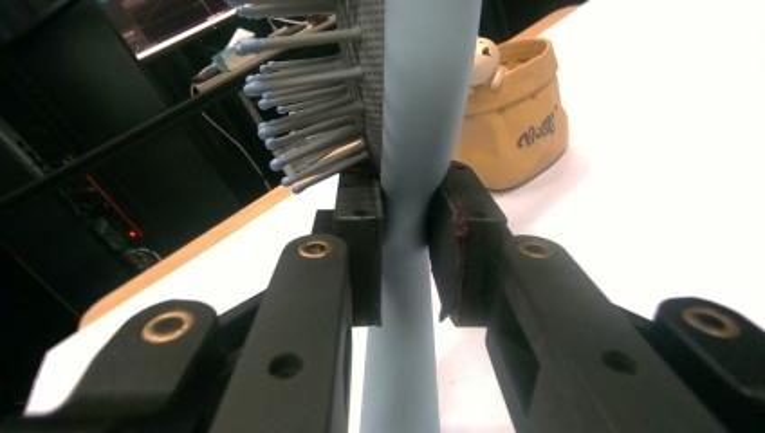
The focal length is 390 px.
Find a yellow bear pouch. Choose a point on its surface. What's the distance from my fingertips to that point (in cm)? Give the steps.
Where the fingertips would meet: pixel (400, 200), depth ≈ 10.8 cm
Yellow bear pouch: pixel (513, 136), depth ≈ 25.0 cm
Ahead = object depth - fingertip depth = 25.0 - 10.8 = 14.2 cm
Right of the fingertips ≈ 7.8 cm
Down from the fingertips ≈ -4.7 cm
Straight-line distance = √(ahead² + right² + down²) = √(14.2² + 7.8² + (-4.7)²) = 16.9 cm
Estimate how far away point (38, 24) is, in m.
1.319
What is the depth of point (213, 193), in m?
1.567
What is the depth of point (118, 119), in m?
1.458
